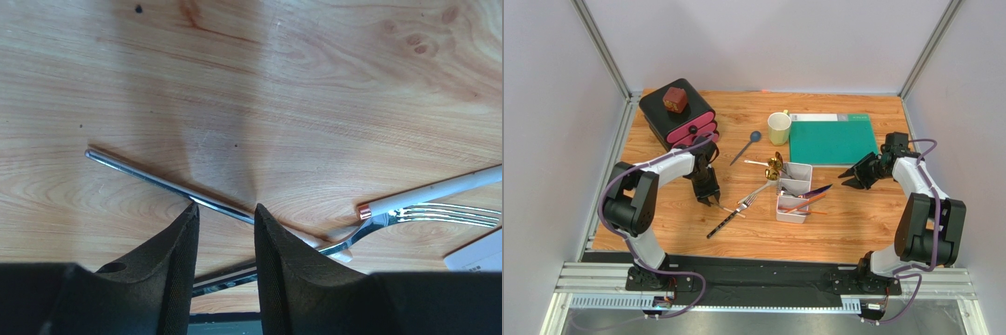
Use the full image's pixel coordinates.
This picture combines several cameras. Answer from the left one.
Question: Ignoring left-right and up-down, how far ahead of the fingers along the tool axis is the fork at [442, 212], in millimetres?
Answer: Around 22 millimeters to go.

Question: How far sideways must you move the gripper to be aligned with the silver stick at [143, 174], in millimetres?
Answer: For the silver stick at [143, 174]: 35 millimeters left.

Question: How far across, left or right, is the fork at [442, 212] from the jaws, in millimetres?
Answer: It comes to 138 millimeters right.

